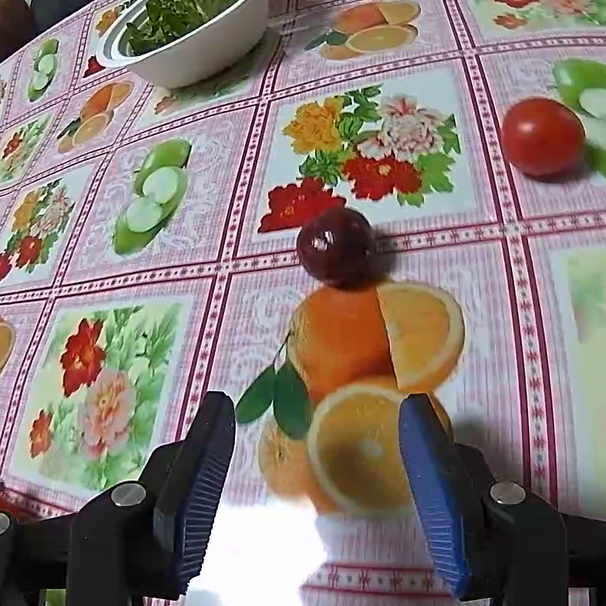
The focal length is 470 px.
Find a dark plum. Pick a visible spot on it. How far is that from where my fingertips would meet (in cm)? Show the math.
Where the fingertips would meet: at (316, 413), depth ≈ 12.9 cm
Dark plum: at (337, 247), depth ≈ 16.8 cm
Ahead = object depth - fingertip depth = 16.8 - 12.9 = 3.9 cm
Right of the fingertips ≈ 0.8 cm
Down from the fingertips ≈ -4.9 cm
Total distance = √(ahead² + right² + down²) = √(3.9² + 0.8² + (-4.9)²) = 6.3 cm
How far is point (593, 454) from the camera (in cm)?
11.4
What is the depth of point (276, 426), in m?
0.158
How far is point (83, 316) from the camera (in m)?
0.229
